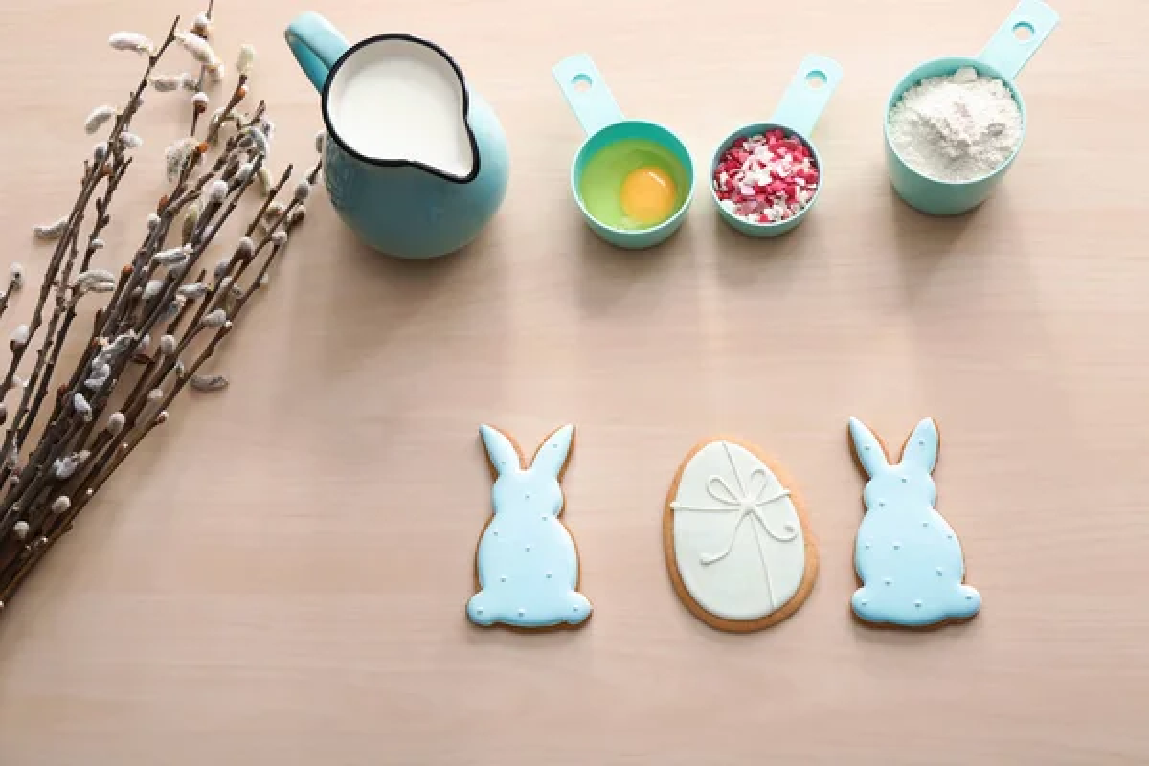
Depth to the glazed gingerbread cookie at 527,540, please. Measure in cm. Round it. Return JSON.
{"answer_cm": 99}
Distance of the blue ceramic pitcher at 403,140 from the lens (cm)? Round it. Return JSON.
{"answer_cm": 98}
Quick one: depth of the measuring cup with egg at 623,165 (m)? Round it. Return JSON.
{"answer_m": 1.05}
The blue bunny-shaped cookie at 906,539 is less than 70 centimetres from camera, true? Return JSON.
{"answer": false}
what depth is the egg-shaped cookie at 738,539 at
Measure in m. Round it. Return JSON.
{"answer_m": 0.98}
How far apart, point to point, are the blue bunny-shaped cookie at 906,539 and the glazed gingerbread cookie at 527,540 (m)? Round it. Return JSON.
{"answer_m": 0.21}
